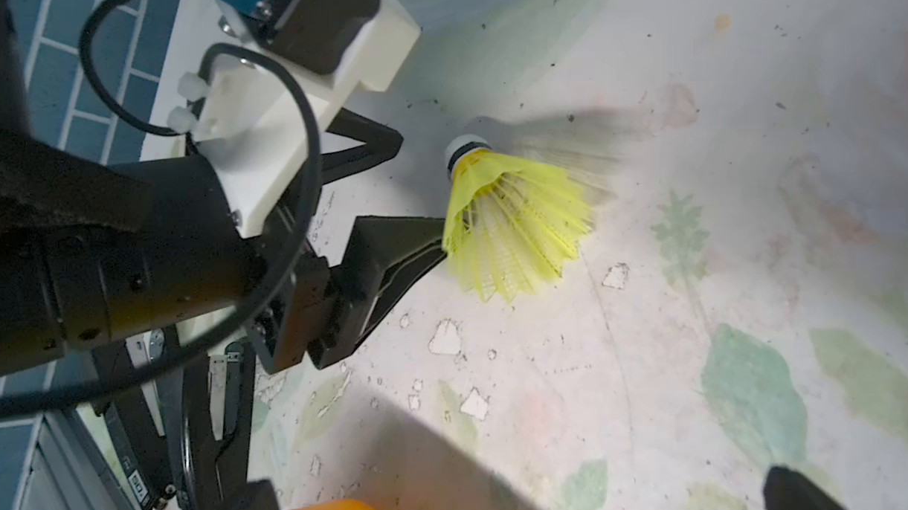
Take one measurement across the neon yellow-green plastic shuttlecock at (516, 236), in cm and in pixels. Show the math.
Actual size ≈ 6.3 cm
Edge pixels: (513, 298), (520, 158)
Size in pixels = √((520 - 513)² + (298 - 158)²) = 140 px
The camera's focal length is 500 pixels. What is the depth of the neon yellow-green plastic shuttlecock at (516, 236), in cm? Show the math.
Depth = focal length · actual size / size in pixels = 500 · 6.3 / 140 = 22.5 cm
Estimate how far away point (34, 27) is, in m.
0.531
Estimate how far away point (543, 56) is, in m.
0.255
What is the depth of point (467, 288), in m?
0.261
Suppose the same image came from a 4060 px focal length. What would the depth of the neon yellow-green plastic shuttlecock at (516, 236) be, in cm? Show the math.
Depth = focal length · actual size / size in pixels = 4060 · 6.3 / 140 = 182.7 cm
